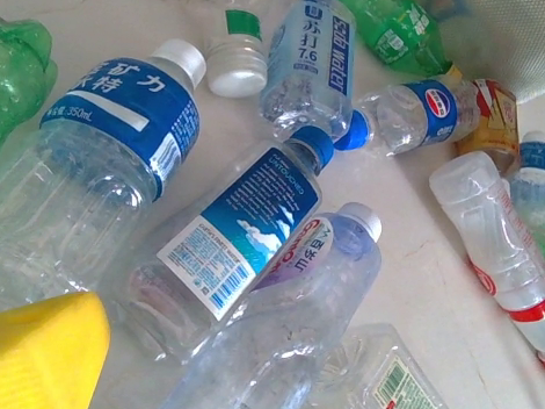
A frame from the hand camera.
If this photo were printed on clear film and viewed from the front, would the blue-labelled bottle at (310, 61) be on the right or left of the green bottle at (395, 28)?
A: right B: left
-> B: left
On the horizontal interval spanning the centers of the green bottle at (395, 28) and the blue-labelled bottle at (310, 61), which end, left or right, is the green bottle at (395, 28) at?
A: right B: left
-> A: right
